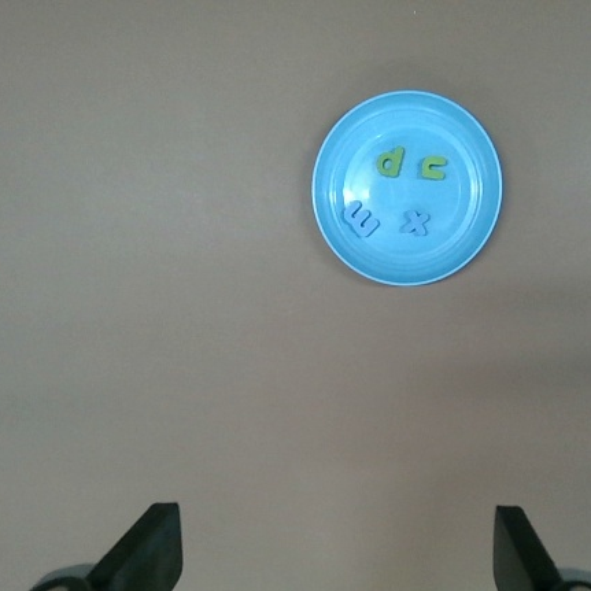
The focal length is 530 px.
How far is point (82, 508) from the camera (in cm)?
66.3
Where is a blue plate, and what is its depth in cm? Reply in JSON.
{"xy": [407, 185], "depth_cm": 57.6}
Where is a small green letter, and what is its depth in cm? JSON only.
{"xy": [435, 161], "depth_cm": 56.9}
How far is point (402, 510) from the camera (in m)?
0.650
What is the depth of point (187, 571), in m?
0.675
